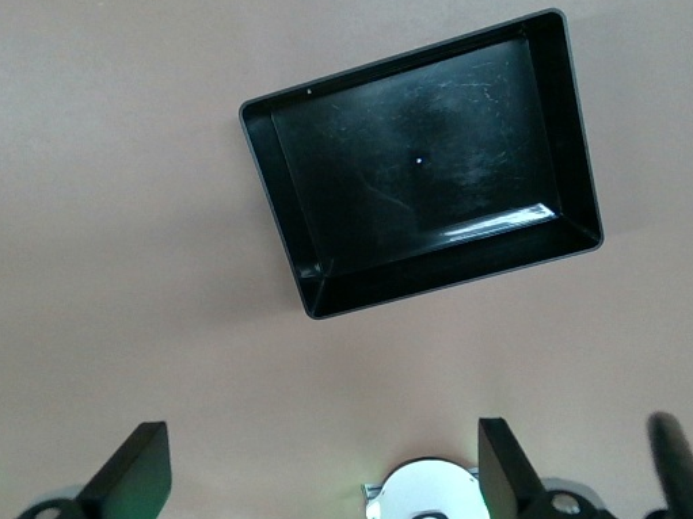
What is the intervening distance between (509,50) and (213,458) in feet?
2.17

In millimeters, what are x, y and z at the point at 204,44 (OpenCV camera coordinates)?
(-159, -242, 580)

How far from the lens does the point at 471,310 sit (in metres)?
0.66

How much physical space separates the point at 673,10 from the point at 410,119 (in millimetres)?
299

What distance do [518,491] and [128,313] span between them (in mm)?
666

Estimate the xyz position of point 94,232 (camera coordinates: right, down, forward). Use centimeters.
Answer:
(-31.6, -3.5, 66.2)

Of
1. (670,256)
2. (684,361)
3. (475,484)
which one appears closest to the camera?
(670,256)

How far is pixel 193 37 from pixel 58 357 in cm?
46.4

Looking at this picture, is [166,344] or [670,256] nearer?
[670,256]

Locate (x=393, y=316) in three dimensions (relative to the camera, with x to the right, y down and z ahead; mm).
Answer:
(61, 72, 672)

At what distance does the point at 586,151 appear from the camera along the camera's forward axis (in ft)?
1.69

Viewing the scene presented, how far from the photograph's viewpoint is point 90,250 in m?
0.67

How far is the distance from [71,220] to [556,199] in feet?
1.95

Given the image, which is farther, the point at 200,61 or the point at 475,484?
the point at 475,484

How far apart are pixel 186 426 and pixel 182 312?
17.4 centimetres

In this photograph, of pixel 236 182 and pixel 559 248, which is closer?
pixel 559 248

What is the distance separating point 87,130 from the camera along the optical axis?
62.1cm

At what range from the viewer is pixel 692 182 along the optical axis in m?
0.59

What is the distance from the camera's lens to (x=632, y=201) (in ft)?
1.98

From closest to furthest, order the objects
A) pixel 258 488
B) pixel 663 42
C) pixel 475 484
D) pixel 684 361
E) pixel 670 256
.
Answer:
pixel 663 42 < pixel 670 256 < pixel 684 361 < pixel 475 484 < pixel 258 488

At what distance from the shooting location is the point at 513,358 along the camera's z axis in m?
0.68

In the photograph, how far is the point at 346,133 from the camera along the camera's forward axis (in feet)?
1.97

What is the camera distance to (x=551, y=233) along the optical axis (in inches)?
22.98
